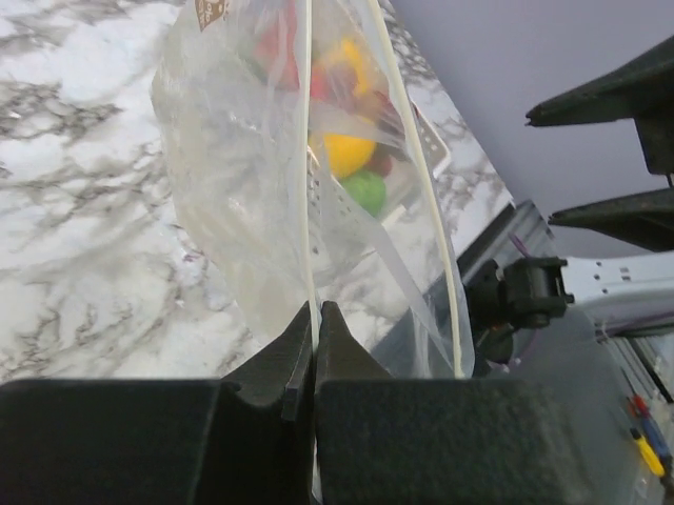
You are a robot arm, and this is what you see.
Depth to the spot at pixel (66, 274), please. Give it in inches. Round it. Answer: 14 inches
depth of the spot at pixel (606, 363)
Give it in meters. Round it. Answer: 0.80 meters
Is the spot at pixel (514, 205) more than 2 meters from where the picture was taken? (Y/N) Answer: N
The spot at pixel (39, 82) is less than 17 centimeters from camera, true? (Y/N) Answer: N
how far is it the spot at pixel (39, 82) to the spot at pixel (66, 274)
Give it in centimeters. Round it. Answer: 19 centimeters
